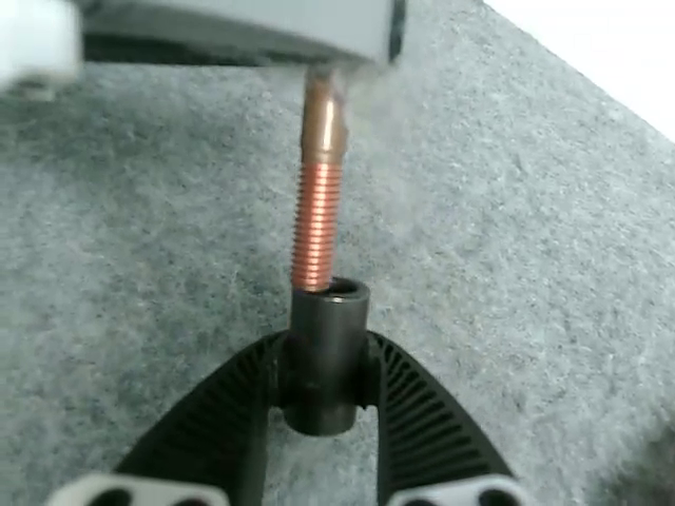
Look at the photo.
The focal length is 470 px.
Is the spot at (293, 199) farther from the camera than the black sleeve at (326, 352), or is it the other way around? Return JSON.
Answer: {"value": "spot at (293, 199)"}
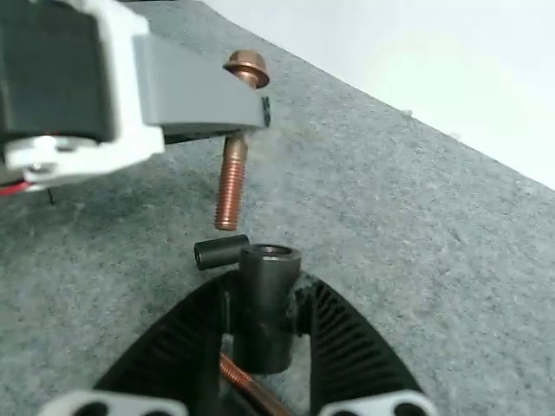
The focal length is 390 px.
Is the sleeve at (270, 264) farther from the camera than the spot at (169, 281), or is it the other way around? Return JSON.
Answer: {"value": "spot at (169, 281)"}
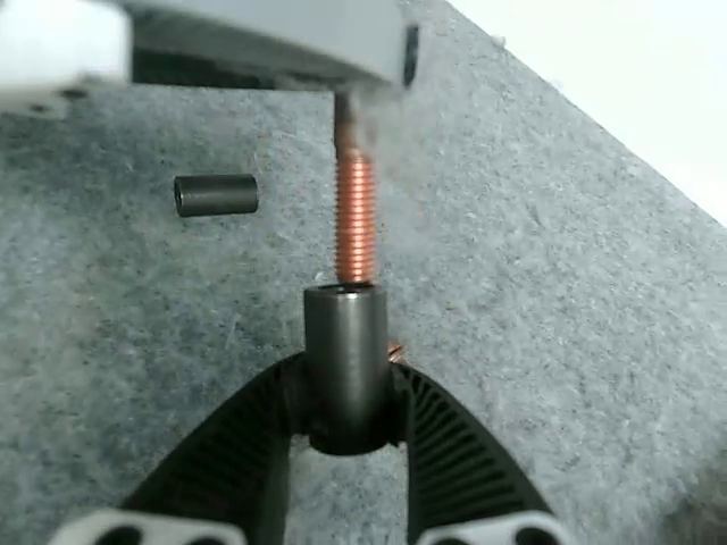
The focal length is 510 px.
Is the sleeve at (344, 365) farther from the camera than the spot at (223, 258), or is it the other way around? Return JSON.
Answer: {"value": "spot at (223, 258)"}
